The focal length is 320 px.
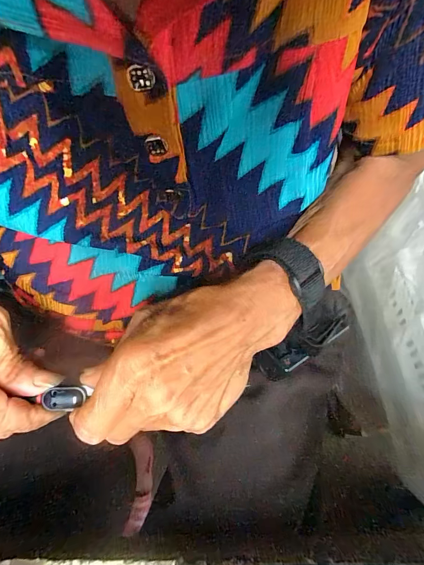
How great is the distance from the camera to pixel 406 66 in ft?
0.572

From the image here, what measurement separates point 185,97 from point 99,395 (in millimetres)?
149

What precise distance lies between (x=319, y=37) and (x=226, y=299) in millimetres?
130

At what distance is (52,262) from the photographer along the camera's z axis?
0.702 ft

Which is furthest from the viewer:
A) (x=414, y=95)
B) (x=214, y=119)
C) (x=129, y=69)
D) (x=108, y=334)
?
(x=108, y=334)

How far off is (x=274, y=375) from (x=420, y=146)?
18.1cm

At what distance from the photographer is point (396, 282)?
0.407 meters

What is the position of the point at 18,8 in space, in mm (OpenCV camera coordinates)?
(-65, -92, 107)

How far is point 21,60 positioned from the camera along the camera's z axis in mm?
139

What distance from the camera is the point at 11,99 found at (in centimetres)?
15.7

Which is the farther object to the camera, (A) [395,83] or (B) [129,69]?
(A) [395,83]

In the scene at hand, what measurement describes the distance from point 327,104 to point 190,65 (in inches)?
2.78

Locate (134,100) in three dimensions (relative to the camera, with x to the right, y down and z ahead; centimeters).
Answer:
(-3.6, -8.3, 14.7)

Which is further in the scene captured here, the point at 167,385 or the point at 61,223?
the point at 61,223

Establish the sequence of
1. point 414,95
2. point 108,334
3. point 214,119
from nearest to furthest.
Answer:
point 214,119
point 414,95
point 108,334

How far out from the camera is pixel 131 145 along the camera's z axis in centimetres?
17.6

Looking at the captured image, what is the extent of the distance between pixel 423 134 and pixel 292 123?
0.314 ft

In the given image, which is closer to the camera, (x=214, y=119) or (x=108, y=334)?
(x=214, y=119)

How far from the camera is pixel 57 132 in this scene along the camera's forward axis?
0.561ft

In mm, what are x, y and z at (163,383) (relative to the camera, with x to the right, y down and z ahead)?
(-23, 49, 152)

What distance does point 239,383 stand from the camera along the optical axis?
18.5cm

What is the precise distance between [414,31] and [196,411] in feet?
0.716

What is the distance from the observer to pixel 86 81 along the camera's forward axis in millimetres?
146
